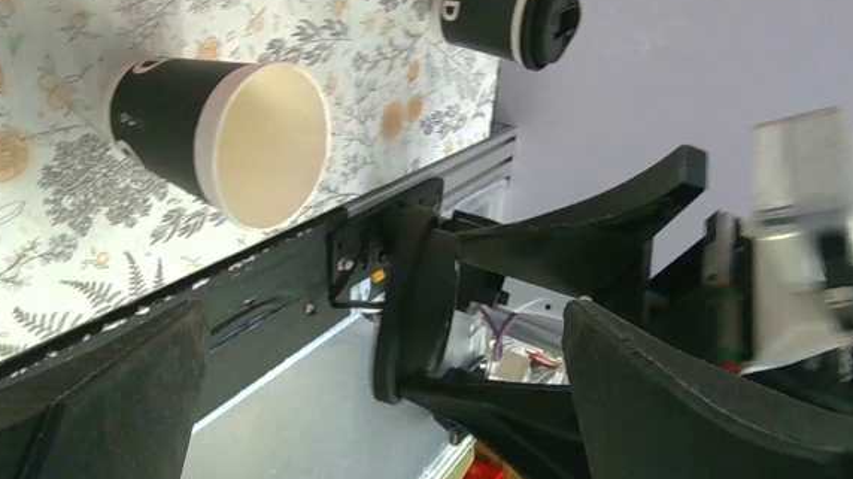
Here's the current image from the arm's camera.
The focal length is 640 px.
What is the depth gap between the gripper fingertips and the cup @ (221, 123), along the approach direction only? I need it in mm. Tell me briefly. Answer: The remaining forward travel before the fingers are even with the cup @ (221, 123) is 145 millimeters.
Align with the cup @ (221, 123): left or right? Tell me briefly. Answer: The lateral correction needed for the cup @ (221, 123) is to the left.
